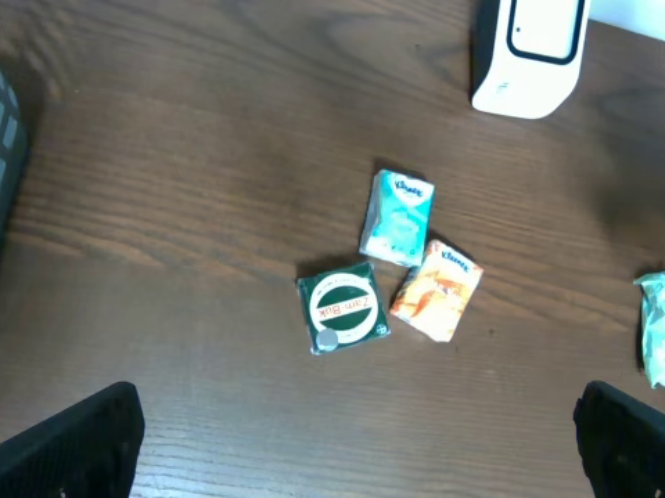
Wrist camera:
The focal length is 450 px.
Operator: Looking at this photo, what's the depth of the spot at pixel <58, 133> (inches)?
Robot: I'd estimate 14.8 inches.
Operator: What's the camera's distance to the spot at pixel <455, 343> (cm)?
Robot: 39.7 centimetres, roughly.
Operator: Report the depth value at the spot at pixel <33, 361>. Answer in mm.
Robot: Close to 341 millimetres.
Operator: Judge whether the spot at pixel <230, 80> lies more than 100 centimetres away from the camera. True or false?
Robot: false
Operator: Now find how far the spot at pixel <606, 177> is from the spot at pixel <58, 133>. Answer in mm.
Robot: Around 520 millimetres, point to point.
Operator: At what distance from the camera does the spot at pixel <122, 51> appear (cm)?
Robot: Around 39.7 centimetres.
